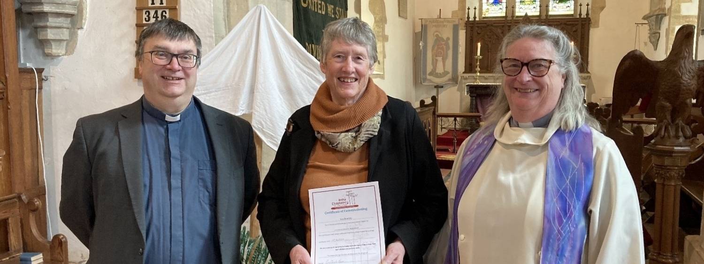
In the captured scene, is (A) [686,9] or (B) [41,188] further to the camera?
(A) [686,9]

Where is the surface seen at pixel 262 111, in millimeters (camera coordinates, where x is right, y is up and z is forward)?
(-536, 123, 3131)

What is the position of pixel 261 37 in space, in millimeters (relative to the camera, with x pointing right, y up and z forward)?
(-550, 578, 3195)

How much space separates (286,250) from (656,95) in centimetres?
250

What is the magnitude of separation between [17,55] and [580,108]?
320cm

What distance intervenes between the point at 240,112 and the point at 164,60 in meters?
1.59

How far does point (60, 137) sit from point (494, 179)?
10.4 ft

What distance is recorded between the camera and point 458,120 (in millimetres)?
10977

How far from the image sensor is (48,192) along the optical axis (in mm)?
3615

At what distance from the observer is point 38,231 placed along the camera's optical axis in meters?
3.32

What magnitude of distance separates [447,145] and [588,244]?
7671mm

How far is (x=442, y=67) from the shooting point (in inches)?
435

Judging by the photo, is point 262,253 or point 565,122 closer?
point 565,122

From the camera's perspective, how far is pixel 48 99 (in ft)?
11.8

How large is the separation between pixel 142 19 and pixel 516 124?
268 cm

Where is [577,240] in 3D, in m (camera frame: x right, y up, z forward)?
(0.63, -0.31, 1.47)

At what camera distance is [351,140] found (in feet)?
5.49

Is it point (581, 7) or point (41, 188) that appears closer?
point (41, 188)

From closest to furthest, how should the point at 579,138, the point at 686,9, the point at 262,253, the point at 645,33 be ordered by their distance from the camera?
the point at 579,138 → the point at 262,253 → the point at 686,9 → the point at 645,33

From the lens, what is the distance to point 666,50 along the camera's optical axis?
878 cm

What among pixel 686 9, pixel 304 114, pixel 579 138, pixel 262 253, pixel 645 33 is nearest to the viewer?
pixel 579 138

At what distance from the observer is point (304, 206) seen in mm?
1721

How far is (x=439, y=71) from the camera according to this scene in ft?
36.3
